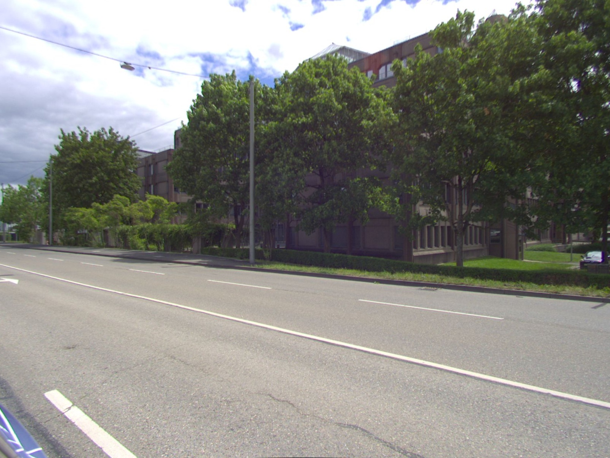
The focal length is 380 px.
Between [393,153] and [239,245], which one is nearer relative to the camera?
[393,153]

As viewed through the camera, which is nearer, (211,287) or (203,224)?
(211,287)

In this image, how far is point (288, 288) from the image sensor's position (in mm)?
10970

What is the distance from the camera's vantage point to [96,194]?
151 feet

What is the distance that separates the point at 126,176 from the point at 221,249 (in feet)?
92.7

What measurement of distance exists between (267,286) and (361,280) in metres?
3.25

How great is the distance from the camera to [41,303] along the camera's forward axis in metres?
8.29

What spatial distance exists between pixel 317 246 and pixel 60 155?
3771 cm

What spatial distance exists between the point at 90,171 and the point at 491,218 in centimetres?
4553

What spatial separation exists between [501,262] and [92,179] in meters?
44.0

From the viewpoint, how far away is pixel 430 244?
30187mm

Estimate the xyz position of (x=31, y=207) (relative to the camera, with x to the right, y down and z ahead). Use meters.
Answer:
(-42.23, -3.29, 58.79)

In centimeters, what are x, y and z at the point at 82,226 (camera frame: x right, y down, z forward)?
(-2343, -25, 4014)

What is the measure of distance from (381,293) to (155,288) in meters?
6.25

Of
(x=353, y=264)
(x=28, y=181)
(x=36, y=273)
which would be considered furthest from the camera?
(x=28, y=181)

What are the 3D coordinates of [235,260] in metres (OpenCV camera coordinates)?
(-4.10, 1.78, 22.33)

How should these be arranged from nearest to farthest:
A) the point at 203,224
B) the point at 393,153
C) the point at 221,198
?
1. the point at 393,153
2. the point at 221,198
3. the point at 203,224

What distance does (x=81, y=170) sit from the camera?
46200mm

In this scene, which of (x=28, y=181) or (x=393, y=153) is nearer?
(x=393, y=153)

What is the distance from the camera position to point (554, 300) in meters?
8.67

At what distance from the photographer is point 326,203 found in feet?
70.4

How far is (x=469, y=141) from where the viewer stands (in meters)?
14.8

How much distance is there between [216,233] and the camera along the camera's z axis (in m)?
30.5
